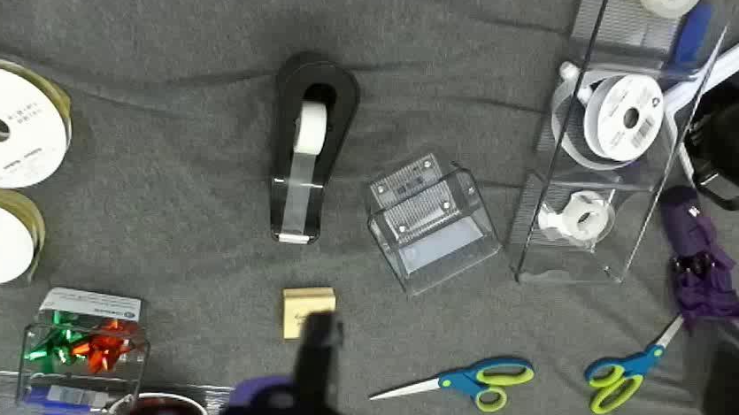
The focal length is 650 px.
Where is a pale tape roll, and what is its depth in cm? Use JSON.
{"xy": [314, 112], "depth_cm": 52.8}
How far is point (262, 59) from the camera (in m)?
0.554
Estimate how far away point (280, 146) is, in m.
0.547
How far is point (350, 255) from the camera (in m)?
0.681
